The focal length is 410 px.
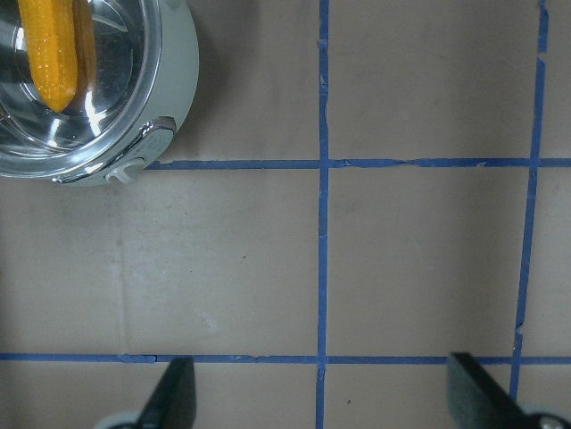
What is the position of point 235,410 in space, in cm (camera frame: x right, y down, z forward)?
(-7.1, 25.1, 52.1)

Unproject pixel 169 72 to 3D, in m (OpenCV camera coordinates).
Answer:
(-0.103, -0.119, 0.352)

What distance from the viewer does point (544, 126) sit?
1.499 ft

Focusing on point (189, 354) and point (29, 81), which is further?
point (189, 354)

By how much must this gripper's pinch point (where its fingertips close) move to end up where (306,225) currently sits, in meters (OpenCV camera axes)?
(0.007, -0.044, 0.323)

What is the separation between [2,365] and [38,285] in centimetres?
12.3

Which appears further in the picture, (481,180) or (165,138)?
(481,180)

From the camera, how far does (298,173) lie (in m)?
0.474

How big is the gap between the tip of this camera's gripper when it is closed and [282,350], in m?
0.366

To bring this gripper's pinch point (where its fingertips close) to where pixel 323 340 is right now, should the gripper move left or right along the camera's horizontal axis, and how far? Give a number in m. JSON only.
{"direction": "right", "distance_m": 0.029}

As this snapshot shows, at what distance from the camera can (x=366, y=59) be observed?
452 millimetres

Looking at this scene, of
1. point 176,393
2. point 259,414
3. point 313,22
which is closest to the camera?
point 176,393

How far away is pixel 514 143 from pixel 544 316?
0.694 feet

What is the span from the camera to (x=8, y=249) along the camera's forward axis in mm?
497

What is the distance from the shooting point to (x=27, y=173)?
1.134 feet

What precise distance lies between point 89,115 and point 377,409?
1.563 ft

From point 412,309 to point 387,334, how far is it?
0.043 meters

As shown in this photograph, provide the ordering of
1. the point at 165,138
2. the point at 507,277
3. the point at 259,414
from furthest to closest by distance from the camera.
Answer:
the point at 259,414
the point at 507,277
the point at 165,138

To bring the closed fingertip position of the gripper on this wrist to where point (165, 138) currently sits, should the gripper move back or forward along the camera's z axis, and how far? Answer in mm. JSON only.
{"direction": "forward", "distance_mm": 237}

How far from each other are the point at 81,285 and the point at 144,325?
0.090 m

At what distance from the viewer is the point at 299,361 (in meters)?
0.508

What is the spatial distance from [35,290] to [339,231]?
0.378 metres

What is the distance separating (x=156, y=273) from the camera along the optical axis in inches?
19.55

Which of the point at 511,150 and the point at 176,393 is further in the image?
the point at 511,150

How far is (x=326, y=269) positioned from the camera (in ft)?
1.608

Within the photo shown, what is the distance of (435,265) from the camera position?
48.6cm

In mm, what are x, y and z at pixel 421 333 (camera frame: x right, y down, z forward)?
(158, 148, 499)
